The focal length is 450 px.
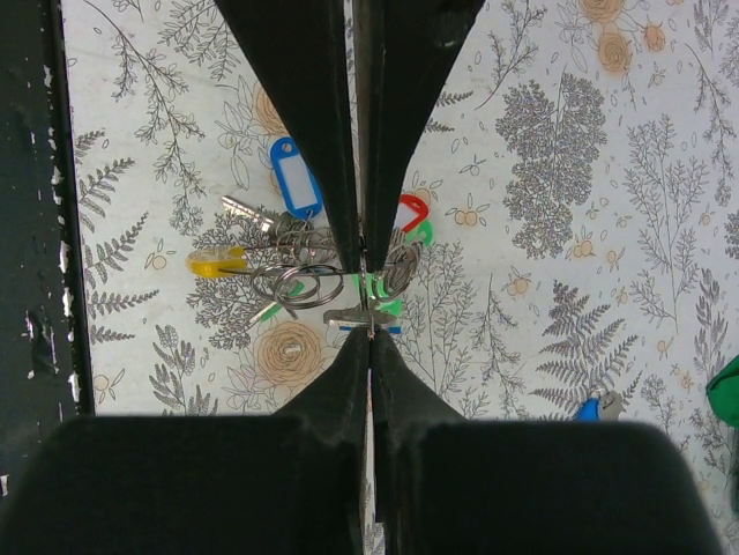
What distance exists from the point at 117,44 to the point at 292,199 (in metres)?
0.12

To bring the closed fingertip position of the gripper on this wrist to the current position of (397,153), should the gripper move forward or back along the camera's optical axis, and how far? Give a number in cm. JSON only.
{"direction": "back", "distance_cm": 4.9}

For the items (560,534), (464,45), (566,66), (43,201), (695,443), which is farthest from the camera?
(695,443)

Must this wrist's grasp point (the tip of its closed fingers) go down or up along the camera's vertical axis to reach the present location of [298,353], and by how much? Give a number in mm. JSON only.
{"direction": "down", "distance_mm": 24}

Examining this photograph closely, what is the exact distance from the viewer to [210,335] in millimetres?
260

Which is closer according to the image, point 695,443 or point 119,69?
point 119,69

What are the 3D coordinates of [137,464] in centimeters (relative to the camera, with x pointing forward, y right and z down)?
(3.2, -1.7, 1.3)

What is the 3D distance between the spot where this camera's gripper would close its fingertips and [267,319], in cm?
13.5

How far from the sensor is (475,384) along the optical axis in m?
0.31

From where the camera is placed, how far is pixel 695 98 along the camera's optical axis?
0.34 m

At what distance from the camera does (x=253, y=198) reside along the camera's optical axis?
261 mm

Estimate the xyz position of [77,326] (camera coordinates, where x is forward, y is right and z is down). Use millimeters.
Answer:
(242, -160, 24)

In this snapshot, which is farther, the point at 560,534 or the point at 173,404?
the point at 173,404

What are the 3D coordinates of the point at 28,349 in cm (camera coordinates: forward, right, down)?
(23.5, -18.1, 3.5)

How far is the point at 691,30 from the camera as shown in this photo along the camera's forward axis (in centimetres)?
33.8

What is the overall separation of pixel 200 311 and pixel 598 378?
286mm

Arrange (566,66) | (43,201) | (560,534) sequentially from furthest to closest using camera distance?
(566,66)
(43,201)
(560,534)

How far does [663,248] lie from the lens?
1.137 ft

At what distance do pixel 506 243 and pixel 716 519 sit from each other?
317mm

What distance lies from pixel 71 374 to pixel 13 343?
31mm

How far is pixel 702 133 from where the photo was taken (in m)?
0.35

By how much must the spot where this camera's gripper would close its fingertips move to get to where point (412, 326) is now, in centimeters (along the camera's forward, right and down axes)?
(14.5, 2.6, 1.0)

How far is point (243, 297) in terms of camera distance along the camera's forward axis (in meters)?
0.26

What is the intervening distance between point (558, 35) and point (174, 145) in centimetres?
26.1

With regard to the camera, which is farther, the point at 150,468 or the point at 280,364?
the point at 280,364

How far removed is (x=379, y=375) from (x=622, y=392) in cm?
31.8

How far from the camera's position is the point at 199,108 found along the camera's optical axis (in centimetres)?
24.9
